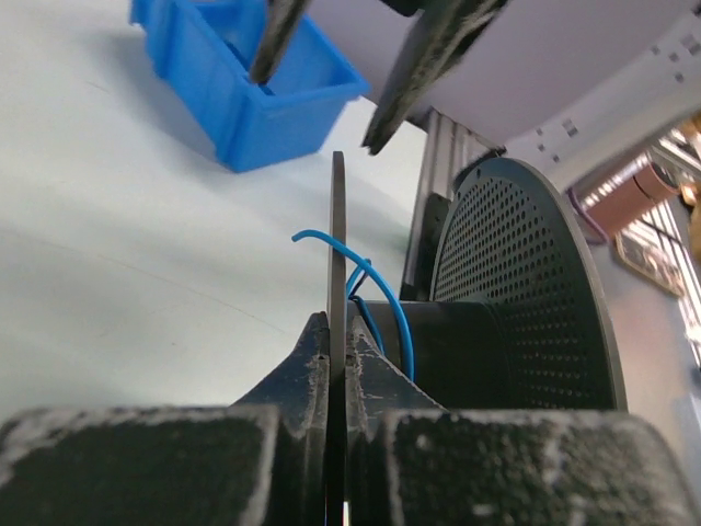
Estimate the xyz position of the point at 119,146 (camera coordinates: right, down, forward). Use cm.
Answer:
(-23.2, -11.8, 47.0)

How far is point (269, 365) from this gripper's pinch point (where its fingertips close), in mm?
284

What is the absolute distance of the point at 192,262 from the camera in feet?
1.431

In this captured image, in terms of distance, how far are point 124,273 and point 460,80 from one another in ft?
1.902

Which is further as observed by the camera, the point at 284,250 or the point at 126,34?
the point at 126,34

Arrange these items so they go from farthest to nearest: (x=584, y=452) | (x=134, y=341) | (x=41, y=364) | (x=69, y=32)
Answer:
(x=69, y=32), (x=134, y=341), (x=41, y=364), (x=584, y=452)

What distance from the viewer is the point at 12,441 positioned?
3.3 centimetres

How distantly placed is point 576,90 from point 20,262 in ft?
2.447

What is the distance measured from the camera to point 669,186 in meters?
0.692

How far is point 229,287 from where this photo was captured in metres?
0.439

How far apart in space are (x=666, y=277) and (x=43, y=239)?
902 millimetres

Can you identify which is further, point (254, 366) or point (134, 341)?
point (254, 366)

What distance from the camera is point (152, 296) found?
402mm

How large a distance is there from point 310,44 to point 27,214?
0.348 metres

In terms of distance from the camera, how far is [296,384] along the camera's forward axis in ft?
0.288

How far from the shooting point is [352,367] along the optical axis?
0.097 meters

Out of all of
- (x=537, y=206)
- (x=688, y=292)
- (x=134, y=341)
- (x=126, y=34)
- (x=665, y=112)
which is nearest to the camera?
(x=537, y=206)

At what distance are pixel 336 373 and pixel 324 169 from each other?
0.510 meters

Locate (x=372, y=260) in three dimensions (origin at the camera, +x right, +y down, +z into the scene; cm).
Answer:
(2.5, -0.3, 53.7)

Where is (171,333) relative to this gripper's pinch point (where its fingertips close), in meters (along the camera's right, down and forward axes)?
(-0.146, 0.040, 0.242)

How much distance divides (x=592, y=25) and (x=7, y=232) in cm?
73.3

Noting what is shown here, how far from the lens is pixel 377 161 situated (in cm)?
64.4

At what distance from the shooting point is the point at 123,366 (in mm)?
361

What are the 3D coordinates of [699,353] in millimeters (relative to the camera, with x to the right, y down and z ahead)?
(545, 141, 735)

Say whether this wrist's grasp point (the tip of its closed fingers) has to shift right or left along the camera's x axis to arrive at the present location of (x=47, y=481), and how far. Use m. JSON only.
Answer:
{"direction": "left", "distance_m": 0.017}

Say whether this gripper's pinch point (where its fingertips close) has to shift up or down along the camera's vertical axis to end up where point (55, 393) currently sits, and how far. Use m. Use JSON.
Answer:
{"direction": "down", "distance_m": 0.074}

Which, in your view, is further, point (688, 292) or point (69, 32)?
point (688, 292)
